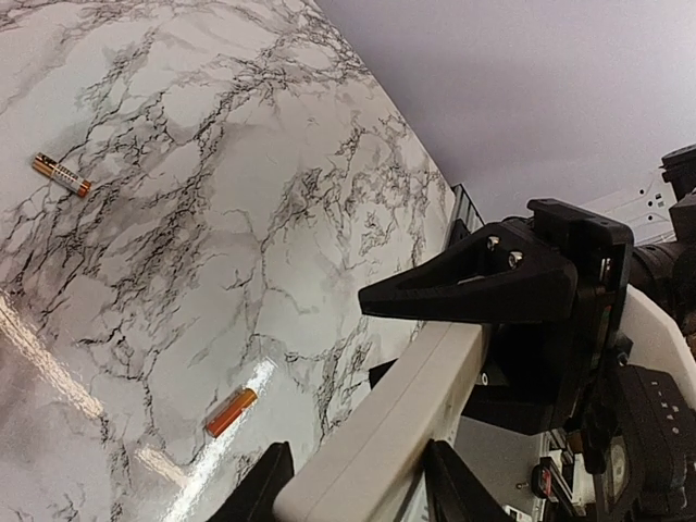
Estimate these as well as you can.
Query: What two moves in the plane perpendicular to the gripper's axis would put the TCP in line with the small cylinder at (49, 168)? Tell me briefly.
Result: Move the gripper 19.1 centimetres left and 7.5 centimetres up.
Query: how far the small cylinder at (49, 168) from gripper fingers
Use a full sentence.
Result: From the fingertips, the distance to the small cylinder at (49, 168) comes to 23.5 centimetres.
